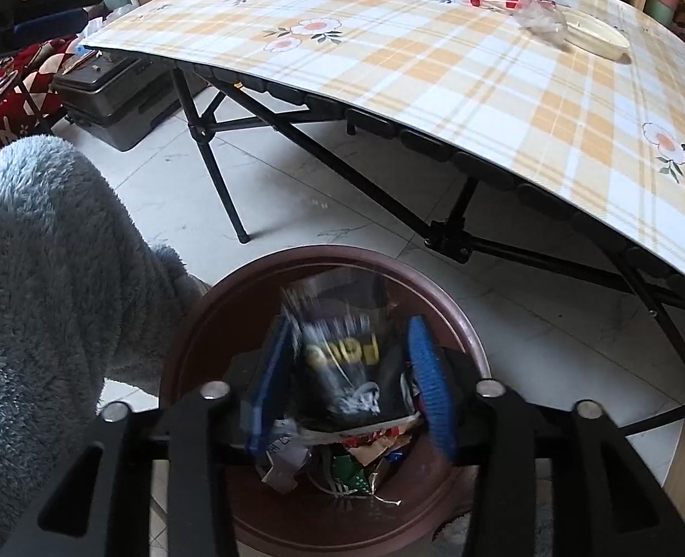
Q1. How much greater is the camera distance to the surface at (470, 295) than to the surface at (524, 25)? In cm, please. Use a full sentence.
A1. Seen from the camera, the surface at (470, 295) lies further off than the surface at (524, 25) by about 43.1 cm.

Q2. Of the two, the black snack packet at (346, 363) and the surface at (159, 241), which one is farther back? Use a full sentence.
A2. From the camera's viewpoint, the farther of the black snack packet at (346, 363) and the surface at (159, 241) is the surface at (159, 241).

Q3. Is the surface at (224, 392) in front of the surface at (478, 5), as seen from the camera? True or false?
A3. true

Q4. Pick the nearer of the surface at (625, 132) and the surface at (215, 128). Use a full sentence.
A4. Depth-wise, of the surface at (625, 132) and the surface at (215, 128), the nearer is the surface at (625, 132).

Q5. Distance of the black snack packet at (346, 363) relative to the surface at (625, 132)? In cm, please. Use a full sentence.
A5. Going straight from the surface at (625, 132) to the black snack packet at (346, 363) covers 20.0 cm.

